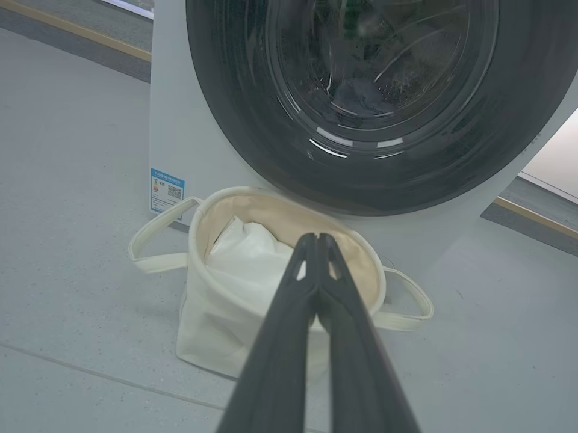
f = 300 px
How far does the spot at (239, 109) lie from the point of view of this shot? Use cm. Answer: 40.3 cm
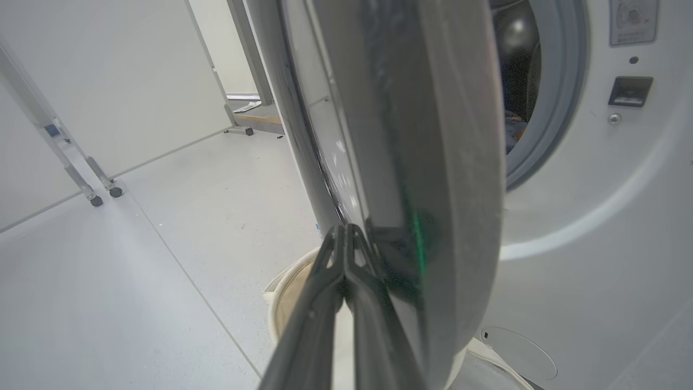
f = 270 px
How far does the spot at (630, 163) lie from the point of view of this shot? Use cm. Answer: 19.0 cm
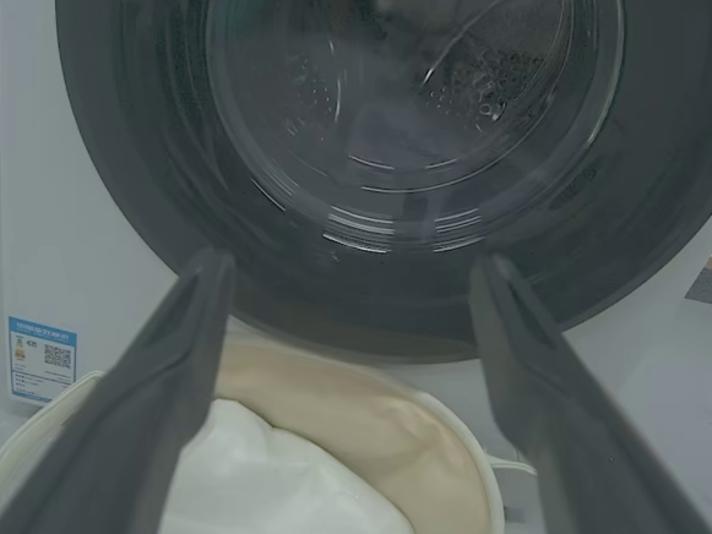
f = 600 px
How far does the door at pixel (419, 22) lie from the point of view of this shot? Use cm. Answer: 42.0 cm
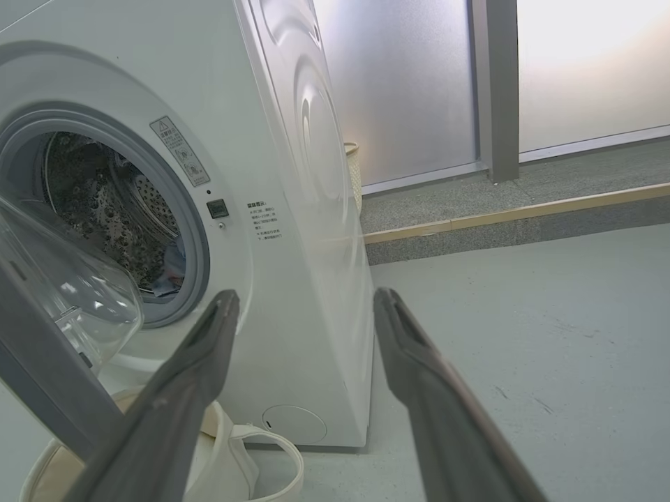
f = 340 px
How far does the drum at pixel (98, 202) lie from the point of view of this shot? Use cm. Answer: 70.3 cm
